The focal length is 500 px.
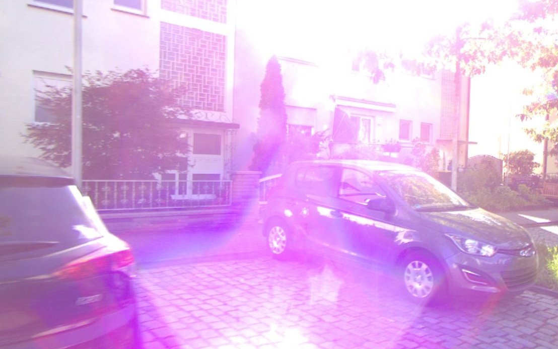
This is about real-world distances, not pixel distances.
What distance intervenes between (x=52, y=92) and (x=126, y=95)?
4.28 ft

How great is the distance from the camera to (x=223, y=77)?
1530 centimetres

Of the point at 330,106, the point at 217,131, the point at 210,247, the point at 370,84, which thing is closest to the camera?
the point at 210,247

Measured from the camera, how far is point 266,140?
540 inches

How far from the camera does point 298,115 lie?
17.0 m

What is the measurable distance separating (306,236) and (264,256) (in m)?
0.84

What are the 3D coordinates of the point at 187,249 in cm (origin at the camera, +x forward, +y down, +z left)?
(717, 103, 129)

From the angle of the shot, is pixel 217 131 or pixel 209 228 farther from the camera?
pixel 217 131

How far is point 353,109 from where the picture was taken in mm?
18368

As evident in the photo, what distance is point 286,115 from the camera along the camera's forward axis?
45.8 ft

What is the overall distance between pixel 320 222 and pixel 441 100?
16772 millimetres

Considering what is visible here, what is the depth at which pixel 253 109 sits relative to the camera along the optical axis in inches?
620

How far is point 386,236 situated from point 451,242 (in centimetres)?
82

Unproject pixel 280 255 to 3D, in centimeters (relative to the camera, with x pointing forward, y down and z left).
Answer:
(729, 114, -3)

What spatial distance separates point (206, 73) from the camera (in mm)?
14812

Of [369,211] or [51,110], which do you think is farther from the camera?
[51,110]

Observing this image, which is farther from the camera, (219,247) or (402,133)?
(402,133)

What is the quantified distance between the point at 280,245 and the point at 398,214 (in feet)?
7.19

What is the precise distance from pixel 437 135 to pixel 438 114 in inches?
34.1

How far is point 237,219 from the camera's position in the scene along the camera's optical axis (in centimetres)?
971

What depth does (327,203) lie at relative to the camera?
662 cm

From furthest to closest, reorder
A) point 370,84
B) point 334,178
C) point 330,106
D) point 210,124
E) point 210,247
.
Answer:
point 370,84 > point 330,106 > point 210,124 > point 210,247 > point 334,178

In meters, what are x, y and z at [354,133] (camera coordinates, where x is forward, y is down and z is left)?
(16.97, -1.35, -2.60)
